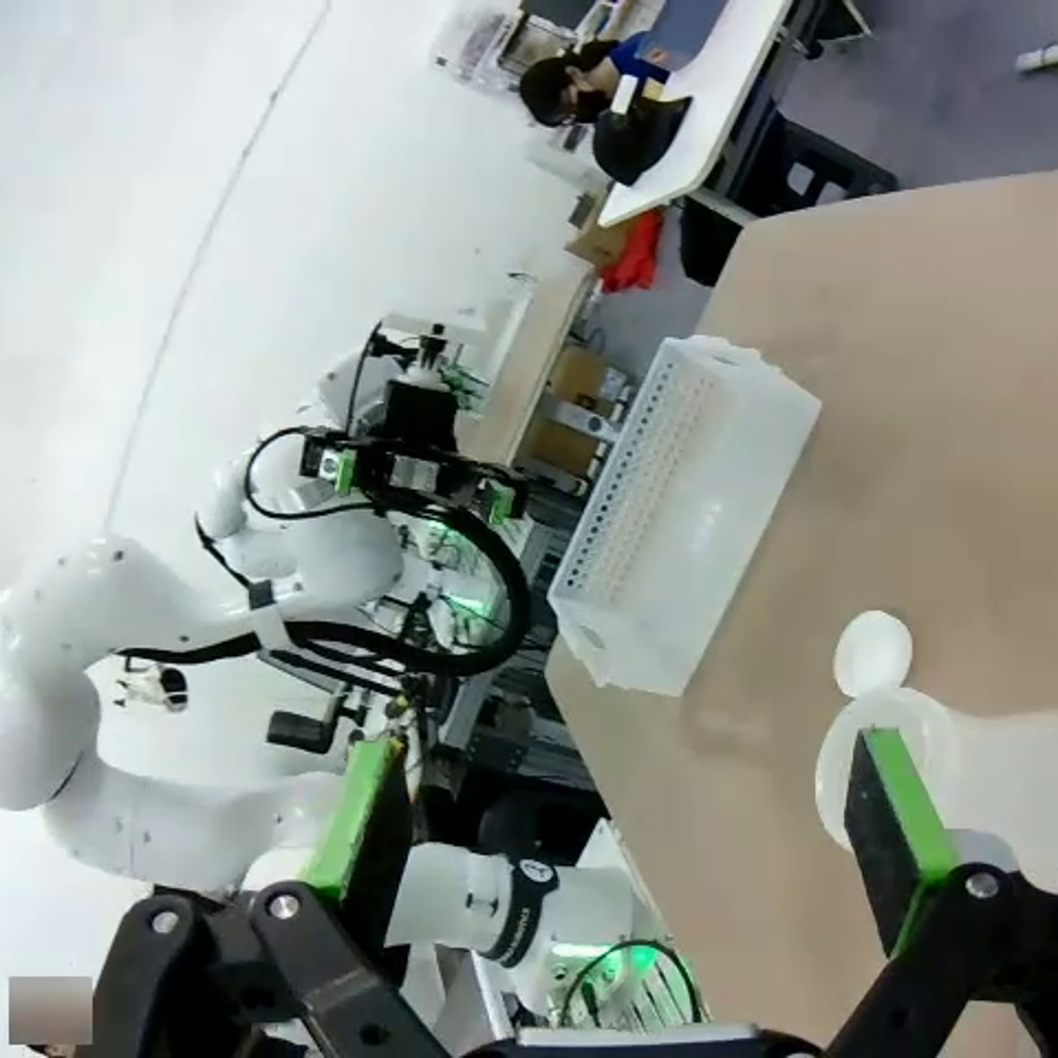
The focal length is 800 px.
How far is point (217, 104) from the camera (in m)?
3.39
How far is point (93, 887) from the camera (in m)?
2.25
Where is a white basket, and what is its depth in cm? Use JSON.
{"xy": [715, 483], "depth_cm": 59.8}
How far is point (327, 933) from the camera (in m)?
0.09
